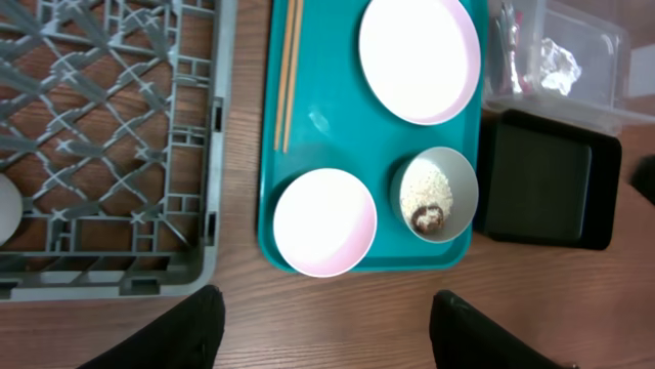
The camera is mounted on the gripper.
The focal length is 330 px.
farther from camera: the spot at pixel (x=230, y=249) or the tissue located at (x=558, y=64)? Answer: The tissue located at (x=558, y=64)
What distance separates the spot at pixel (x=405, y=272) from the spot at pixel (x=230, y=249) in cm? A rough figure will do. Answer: Approx. 24 centimetres
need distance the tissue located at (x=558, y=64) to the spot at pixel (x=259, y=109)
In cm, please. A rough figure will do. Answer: Approx. 43 centimetres
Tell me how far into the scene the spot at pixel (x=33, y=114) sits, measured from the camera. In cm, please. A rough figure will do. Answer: Approx. 31 centimetres
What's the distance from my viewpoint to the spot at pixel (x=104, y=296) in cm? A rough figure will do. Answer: Approx. 25 centimetres
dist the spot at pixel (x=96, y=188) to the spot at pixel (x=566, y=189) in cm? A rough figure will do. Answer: Approx. 67 centimetres
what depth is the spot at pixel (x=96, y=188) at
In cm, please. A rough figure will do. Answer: Approx. 33 centimetres
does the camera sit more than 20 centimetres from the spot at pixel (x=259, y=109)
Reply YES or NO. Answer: YES
